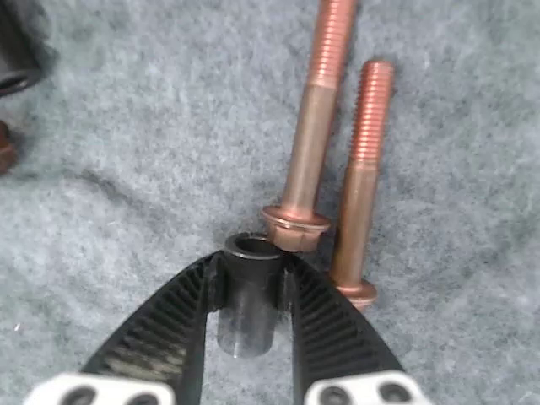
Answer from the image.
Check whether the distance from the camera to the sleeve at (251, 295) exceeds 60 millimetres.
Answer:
yes
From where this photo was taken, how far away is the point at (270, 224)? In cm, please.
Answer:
12.0 centimetres
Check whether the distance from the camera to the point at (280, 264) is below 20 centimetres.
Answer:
yes
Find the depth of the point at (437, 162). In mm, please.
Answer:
131 millimetres
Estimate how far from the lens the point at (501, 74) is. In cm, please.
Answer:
12.4 centimetres
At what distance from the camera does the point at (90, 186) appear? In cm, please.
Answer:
12.9 centimetres
